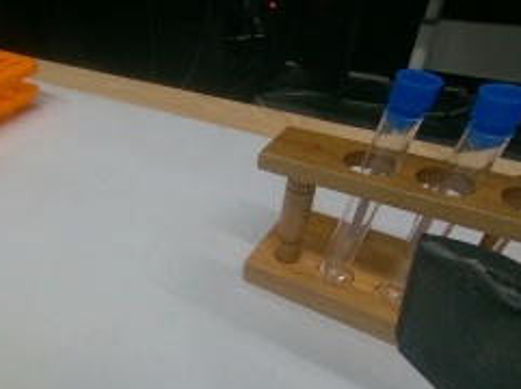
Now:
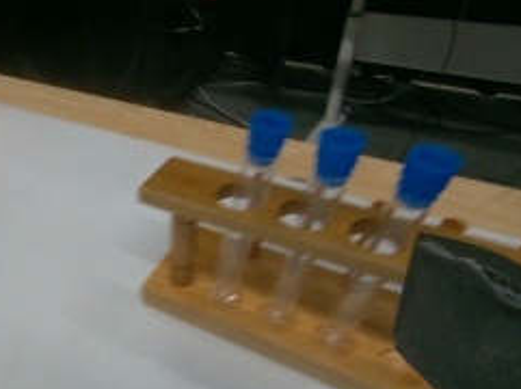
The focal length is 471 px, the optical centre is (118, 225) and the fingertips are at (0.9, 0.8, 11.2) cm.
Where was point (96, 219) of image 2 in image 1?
[187, 199]
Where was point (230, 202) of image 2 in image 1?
[358, 169]
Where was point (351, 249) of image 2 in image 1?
[506, 214]
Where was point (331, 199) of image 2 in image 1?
[479, 169]
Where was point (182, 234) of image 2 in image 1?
[296, 205]
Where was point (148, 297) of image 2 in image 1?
[250, 273]
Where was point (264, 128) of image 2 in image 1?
[411, 84]
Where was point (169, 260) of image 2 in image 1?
[275, 235]
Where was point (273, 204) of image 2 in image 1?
[409, 171]
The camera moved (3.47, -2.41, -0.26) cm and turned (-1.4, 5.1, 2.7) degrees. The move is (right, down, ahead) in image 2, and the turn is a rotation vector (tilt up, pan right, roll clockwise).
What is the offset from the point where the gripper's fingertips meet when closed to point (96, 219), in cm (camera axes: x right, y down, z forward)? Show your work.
Same point in image 1: (187, 199)
Lens distortion: small
Corrected for the turn = (187, 199) rotated by (1.4, -5.1, -2.7) degrees = (143, 185)
Parallax in x = 143 − 96 = 47 px
Pixels from centre = 143 − 118 = 25 px
Depth = (focal length × move right − pixels from centre × move ahead) / parallax = (471 × 3.47 − 25 × (-0.26)) / 47 = (1634.37 − (-6.5)) / 47 = 1640.87 / 47 = 34.9 cm
Right of the camera = (x − centre x) × depth / focal length = (96 − 118) × 34.9 / 471 = -1.6 cm
Down from the camera = (y − centre y) × depth / focal length = (219 − 225) × 34.9 / 471 = -0.4 cm
From the fingertips = (right, down, depth) − fingertips = (-1.6, -0.4, 34.9) − (0.9, 0.8, 11.2) = (-2.5, -1.2, 23.7) cm
Would closing now pinch that exact spot? no
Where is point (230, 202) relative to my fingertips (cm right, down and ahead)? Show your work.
Same point in image 1: (358, 169)
Lens distortion: small
Corrected for the turn = (358, 169) rotated by (1.4, -5.1, -2.7) degrees = (305, 150)
Parallax in x = 305 − 230 = 75 px
Pixels from centre = 305 − 118 = 187 px
Depth = (focal length × move right − pixels from centre × move ahead) / parallax = (471 × 3.47 − 187 × (-0.26)) / 75 = (1634.37 − (-48.62)) / 75 = 1682.99 / 75 = 22.4 cm
Right of the camera = (x − centre x) × depth / focal length = (230 − 118) × 22.4 / 471 = 5.3 cm
Down from the camera = (y − centre y) × depth / focal length = (202 − 225) × 22.4 / 471 = -1.1 cm
From the fingertips = (right, down, depth) − fingertips = (5.3, -1.1, 22.4) − (0.9, 0.8, 11.2) = (4.4, -1.9, 11.2) cm
Would closing now pinch that exact spot? no
